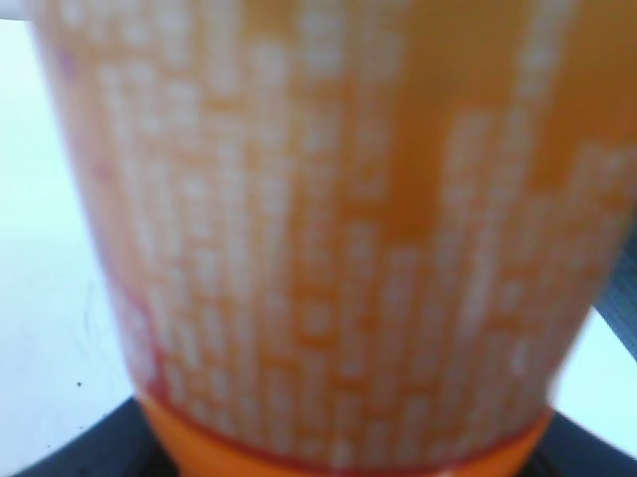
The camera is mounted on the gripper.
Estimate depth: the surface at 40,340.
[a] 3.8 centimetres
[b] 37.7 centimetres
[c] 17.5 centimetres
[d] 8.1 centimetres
[c] 17.5 centimetres
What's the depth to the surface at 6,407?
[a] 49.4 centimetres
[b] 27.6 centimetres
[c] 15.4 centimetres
[c] 15.4 centimetres
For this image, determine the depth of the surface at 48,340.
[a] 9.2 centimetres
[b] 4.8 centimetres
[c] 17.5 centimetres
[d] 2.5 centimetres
[c] 17.5 centimetres
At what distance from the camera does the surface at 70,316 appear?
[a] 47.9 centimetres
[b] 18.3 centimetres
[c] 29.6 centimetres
[b] 18.3 centimetres
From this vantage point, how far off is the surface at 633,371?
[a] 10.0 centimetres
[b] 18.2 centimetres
[b] 18.2 centimetres
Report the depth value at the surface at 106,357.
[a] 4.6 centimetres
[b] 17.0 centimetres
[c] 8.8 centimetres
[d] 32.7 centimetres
[b] 17.0 centimetres
